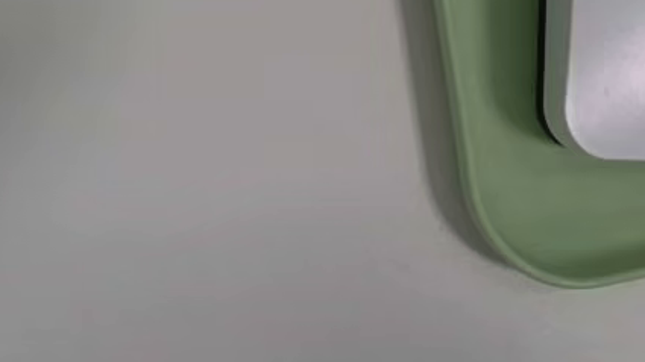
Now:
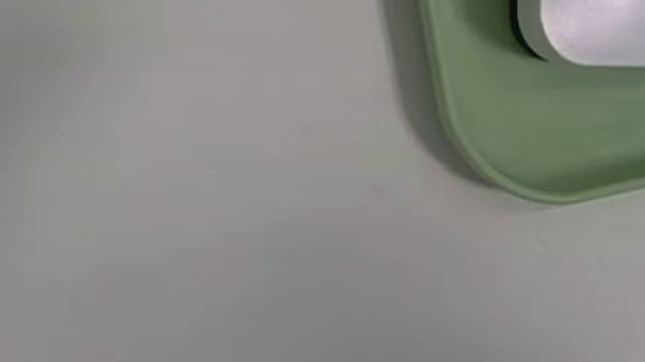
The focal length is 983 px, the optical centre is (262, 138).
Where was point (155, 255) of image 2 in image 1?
[183, 321]
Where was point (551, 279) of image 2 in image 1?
[564, 356]
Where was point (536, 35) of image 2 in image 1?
[559, 125]
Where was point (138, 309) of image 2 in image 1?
out of view
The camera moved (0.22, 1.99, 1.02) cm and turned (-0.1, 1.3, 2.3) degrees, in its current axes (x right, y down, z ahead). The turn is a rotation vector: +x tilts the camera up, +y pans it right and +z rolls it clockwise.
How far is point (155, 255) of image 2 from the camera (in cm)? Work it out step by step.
In image 1: (183, 321)
Lens distortion: small
Without the rotation = (183, 321) rotated by (0.1, -1.3, -2.3) degrees = (168, 323)
Shift in y = 323 - 255 = 68 px
Pixels from centre = 323 - 138 = 185 px
Depth = (focal length × move down - pixels from centre × move ahead) / shift = (983 × 1.99 - 185 × 1.02) / 68 = (1956.17 - 188.7) / 68 = 1767.47 / 68 = 26.0 cm
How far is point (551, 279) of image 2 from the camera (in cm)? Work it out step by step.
In image 1: (564, 356)
Lens distortion: small
Without the rotation = (564, 356) rotated by (0.1, -1.3, -2.3) degrees = (548, 341)
Shift in y = 341 - 279 = 62 px
Pixels from centre = 341 - 138 = 203 px
Depth = (focal length × move down - pixels from centre × move ahead) / shift = (983 × 1.99 - 203 × 1.02) / 62 = (1956.17 - 207.06) / 62 = 1749.11 / 62 = 28.2 cm
